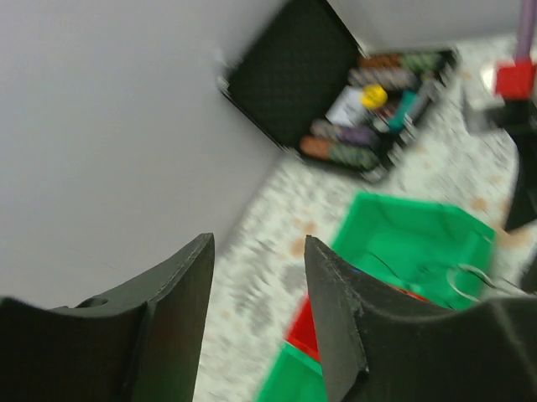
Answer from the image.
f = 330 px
Prompt: Is a 400 mm forward movement of the gripper going to overshoot the green tray at (405, 242) with the fingertips? Answer yes or no.
Response: yes

Prompt: Does a forward translation of 200 mm leave the gripper's fingertips short of the point level with the red block at (515, 79)? Answer yes or no.
Response: no

Prompt: which direction does the green tray at (405, 242) need to go to line up with the gripper, right or left as seen in the picture?
Response: left

Prompt: Would the red block at (515, 79) have to shift to the right or to the left to be centred horizontally in the shot?
Response: left

